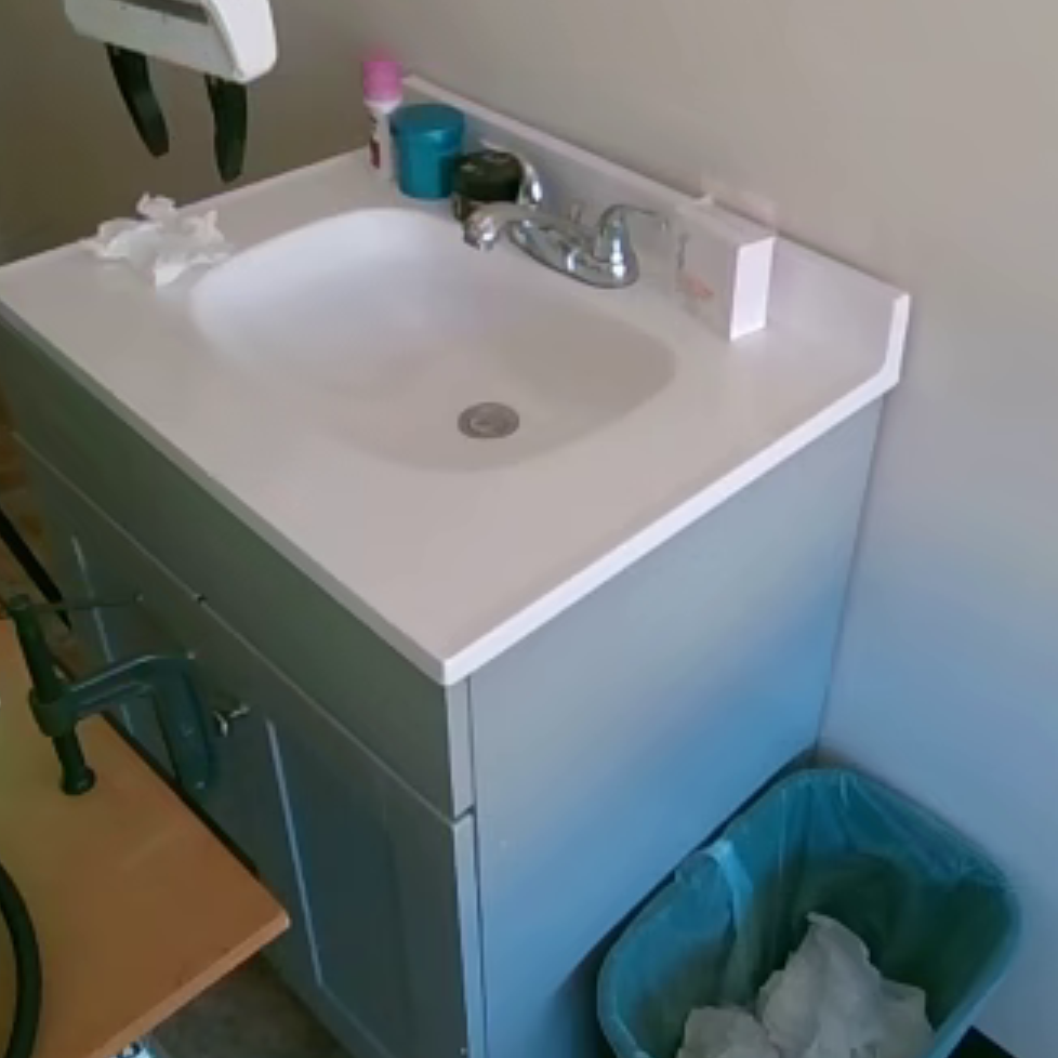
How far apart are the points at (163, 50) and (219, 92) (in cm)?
5.2
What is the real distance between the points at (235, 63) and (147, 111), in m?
0.157
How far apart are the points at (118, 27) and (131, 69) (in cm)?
4.0
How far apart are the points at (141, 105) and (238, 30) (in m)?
0.165
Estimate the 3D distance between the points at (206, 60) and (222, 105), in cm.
4.2
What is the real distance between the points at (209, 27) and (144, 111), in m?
0.150
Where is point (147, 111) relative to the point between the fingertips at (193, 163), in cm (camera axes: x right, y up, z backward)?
-3.5, 4.1, 0.8
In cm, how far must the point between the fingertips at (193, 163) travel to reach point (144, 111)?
5.5
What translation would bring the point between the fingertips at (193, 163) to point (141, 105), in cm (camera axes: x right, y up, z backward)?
-3.7, 4.4, 1.5
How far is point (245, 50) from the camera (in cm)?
92.7
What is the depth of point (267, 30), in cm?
94.0
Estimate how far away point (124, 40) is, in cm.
98.7
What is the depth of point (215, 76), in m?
0.959
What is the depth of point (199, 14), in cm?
92.7
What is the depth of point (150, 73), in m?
1.032
